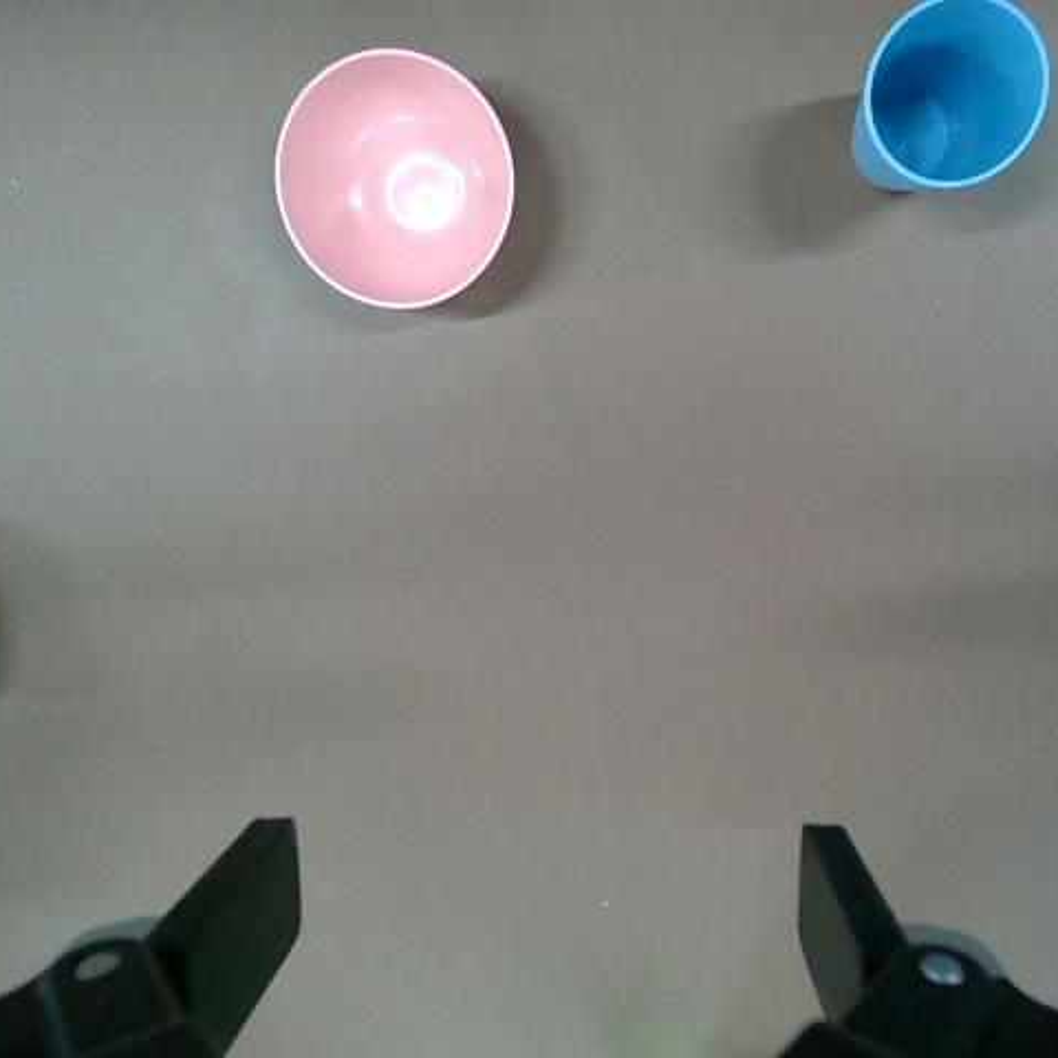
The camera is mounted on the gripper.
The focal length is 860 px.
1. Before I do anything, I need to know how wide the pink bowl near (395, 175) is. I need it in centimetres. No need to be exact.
About 13 centimetres across.
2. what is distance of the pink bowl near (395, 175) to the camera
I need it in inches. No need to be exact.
The pink bowl near (395, 175) sits about 20 inches away.
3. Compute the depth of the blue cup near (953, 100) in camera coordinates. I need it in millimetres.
Roughly 470 millimetres.
